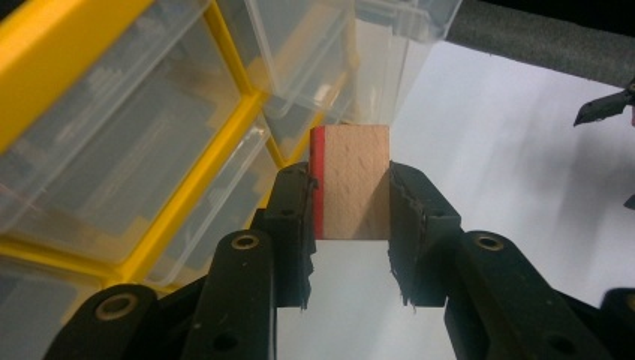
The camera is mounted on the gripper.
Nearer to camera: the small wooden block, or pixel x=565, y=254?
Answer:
small wooden block
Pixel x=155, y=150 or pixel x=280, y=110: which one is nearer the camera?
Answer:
pixel x=155, y=150
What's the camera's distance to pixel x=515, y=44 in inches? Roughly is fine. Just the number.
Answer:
46
